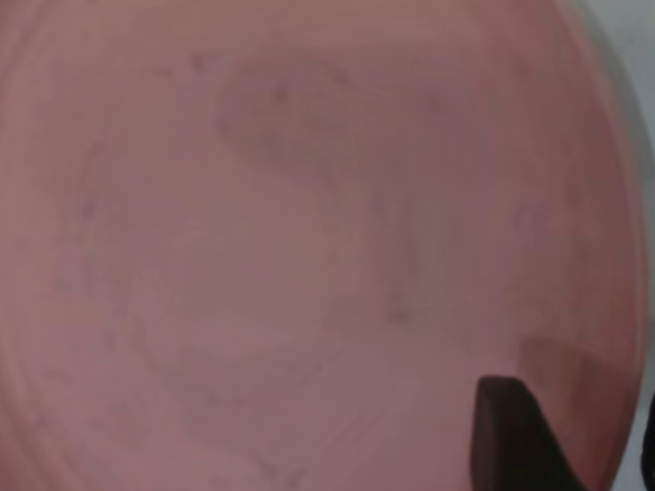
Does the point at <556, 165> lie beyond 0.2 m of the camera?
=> No.
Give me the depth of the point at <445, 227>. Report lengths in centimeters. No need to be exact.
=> 13 cm.
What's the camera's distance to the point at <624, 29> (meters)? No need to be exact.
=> 0.13 m.
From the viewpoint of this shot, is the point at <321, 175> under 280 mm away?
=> Yes.
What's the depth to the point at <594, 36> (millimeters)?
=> 122 mm.
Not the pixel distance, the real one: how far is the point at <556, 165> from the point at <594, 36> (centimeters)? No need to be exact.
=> 2 cm.
